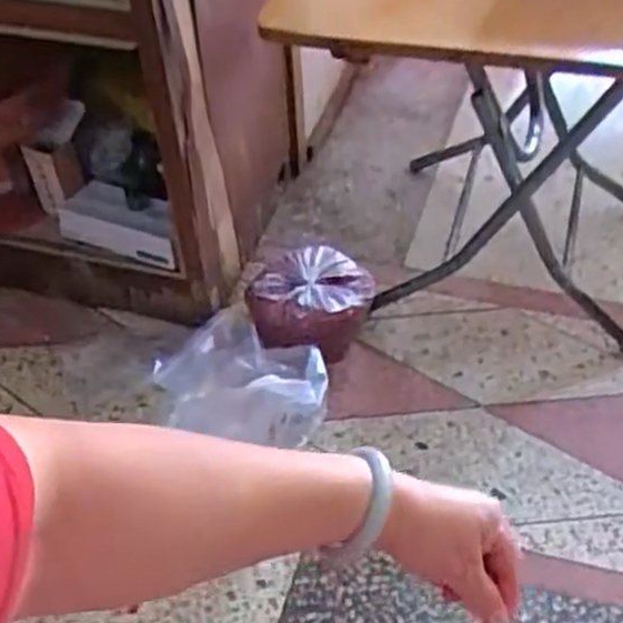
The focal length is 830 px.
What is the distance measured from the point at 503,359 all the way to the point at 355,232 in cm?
42.5

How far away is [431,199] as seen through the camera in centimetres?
168.3

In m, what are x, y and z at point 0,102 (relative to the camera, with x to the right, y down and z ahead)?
(-0.514, -0.341, 1.406)

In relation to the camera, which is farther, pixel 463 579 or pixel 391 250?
pixel 391 250

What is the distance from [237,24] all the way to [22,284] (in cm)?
64.9

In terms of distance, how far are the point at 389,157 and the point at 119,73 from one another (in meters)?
0.77

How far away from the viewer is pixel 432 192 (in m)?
1.67

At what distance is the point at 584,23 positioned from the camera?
1.08 meters

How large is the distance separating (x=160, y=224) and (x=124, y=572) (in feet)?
3.55

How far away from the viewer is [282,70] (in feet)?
4.81

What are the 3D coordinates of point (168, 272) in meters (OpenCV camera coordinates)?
(-0.254, -0.066, 1.479)

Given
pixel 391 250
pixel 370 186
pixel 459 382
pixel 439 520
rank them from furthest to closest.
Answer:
1. pixel 370 186
2. pixel 391 250
3. pixel 459 382
4. pixel 439 520

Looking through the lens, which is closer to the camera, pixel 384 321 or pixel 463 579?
pixel 463 579

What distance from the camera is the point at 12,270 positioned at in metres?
1.59

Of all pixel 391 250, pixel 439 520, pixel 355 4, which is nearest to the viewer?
pixel 439 520

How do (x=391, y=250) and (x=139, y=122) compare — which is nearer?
(x=139, y=122)

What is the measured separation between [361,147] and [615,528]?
3.623ft

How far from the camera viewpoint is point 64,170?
1491 millimetres

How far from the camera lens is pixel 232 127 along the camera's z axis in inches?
63.34

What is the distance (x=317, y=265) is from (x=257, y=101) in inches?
13.46

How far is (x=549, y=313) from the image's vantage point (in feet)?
4.74

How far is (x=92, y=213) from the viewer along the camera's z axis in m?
1.50

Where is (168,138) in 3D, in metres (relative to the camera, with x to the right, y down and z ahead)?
(-0.237, -0.282, 1.401)
